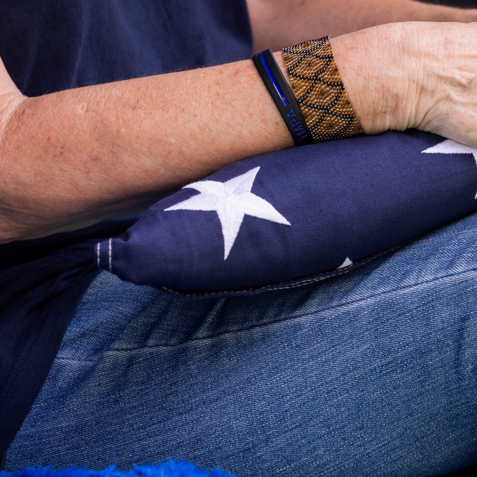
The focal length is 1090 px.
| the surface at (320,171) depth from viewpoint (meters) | 0.660 |
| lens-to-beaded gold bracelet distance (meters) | 0.695 |
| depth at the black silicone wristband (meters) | 0.692 |
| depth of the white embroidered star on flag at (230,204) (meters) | 0.635 |
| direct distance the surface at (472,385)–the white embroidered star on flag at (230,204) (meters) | 0.183 |
